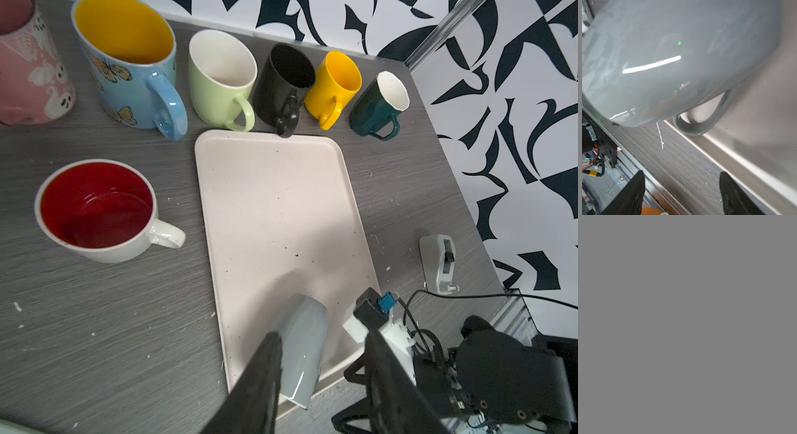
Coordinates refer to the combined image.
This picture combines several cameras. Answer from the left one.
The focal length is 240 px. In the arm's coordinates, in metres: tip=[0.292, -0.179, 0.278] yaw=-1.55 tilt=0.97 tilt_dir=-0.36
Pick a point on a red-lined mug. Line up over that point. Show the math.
Red-lined mug: at (96, 210)
Spot straight below the gripper: (218, 327)
Offset right in the image ≈ -0.150 m
Offset up in the image ≈ 0.116 m
Image right, in the arm's axes = (cos(yaw), sin(yaw)) = (cos(-1.55), sin(-1.55)) = (0.021, -1.000)
Image up, in the arm's axes = (-sin(yaw), cos(yaw)) = (1.000, 0.021)
Move = offset right × image right + offset up × image up = -0.150 × (0.021, -1.000) + 0.116 × (1.000, 0.021) = (0.113, 0.152) m
Goal = tip + move = (0.292, -0.179) + (0.113, 0.152) = (0.405, -0.027) m
Distance to move = √(0.113² + 0.152²) = 0.189 m
Lined up before moving (within 0.02 m)? 0.189 ≥ 0.02, so no
